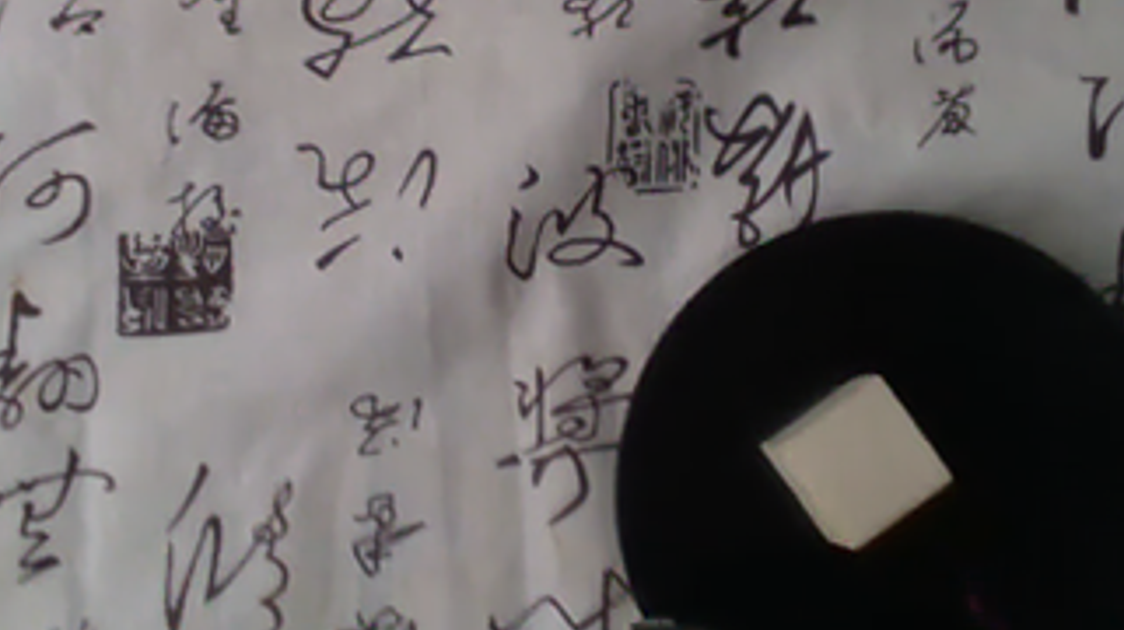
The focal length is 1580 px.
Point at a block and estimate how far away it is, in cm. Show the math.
Location: (852, 460)
Edge pixels: (816, 406), (898, 520)
Apparent span = √((898 − 816)² + (520 − 406)²) = 140 px
Actual span ≈ 3.3 cm
Depth = focal length × actual span / apparent span = 1580 × 3.3 / 140 = 37.2 cm
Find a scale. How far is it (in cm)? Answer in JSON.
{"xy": [1048, 582], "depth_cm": 40.8}
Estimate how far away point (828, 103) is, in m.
0.440
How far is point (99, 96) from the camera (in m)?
0.438
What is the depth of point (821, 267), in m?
0.416
